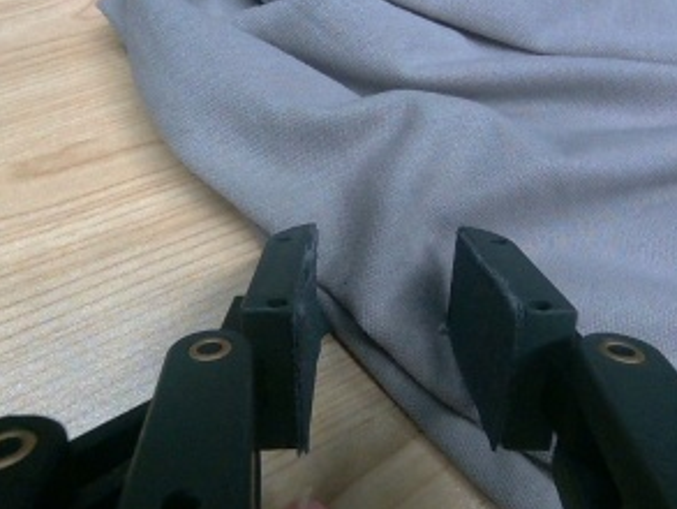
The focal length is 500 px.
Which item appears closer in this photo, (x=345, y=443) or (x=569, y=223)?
(x=345, y=443)

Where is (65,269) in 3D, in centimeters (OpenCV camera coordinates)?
(-6.2, 0.3, 11.2)

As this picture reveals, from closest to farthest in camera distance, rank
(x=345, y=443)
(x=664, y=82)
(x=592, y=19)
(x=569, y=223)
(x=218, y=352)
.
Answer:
(x=218, y=352), (x=345, y=443), (x=569, y=223), (x=664, y=82), (x=592, y=19)

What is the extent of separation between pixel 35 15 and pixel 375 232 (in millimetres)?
136

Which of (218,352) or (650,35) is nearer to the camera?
(218,352)

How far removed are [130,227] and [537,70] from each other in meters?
0.120

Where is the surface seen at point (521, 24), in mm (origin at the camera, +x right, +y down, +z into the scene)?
(59, -75, 161)

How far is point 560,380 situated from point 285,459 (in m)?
0.054

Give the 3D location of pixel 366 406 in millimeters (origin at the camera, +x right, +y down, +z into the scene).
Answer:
(5, 30, 99)

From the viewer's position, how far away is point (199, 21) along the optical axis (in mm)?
134

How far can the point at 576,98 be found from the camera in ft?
0.485

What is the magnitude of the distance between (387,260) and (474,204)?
0.088 ft

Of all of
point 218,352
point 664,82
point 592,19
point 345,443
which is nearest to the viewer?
point 218,352

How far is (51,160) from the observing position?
12.7 cm

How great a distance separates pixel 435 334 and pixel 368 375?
0.049 feet

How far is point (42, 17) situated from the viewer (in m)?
0.155

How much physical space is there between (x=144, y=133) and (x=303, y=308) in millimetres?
81

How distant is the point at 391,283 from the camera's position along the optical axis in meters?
0.098

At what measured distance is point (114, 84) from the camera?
0.468 feet

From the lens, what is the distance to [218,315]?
0.360ft

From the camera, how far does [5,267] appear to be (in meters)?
0.112

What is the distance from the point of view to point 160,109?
0.391ft
